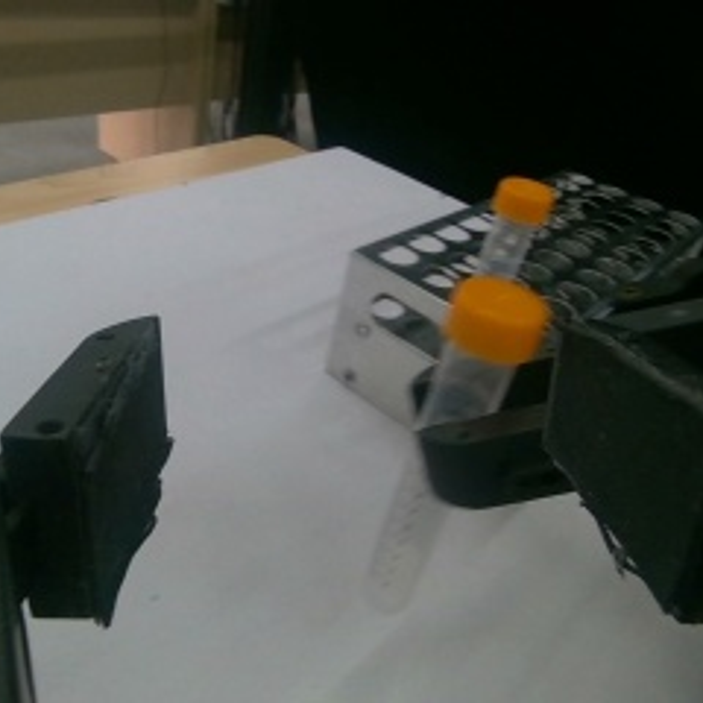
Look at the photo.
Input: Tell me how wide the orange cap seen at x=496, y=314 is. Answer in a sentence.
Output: In reality, the orange cap seen at x=496, y=314 is 2.0 centimeters wide.
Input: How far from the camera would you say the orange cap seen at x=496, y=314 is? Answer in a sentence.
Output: In camera coordinates, the orange cap seen at x=496, y=314 has a depth of 13.7 centimeters.
